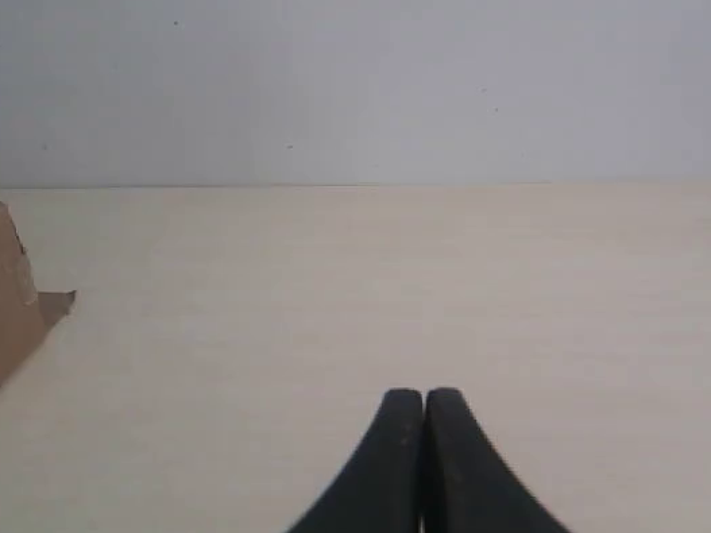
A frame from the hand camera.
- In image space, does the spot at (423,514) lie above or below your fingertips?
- below
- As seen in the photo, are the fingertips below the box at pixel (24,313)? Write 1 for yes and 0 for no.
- 1
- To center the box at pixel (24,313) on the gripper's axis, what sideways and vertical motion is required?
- 26.0 centimetres left, 12.2 centimetres down
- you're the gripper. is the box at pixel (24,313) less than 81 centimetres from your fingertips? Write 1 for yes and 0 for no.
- 1
